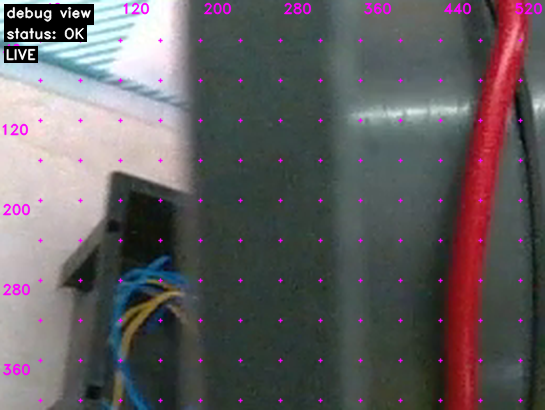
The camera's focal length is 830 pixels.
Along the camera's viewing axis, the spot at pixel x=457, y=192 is 3 inches out.
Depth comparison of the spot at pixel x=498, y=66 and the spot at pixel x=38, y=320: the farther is the spot at pixel x=38, y=320.
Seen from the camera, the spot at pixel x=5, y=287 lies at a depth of 18 inches.
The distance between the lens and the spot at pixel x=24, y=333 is 18 inches.
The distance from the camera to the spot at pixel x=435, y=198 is 3 inches.
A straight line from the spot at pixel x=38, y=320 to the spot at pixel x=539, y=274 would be 17 inches long.
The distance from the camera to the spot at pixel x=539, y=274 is 3 inches.
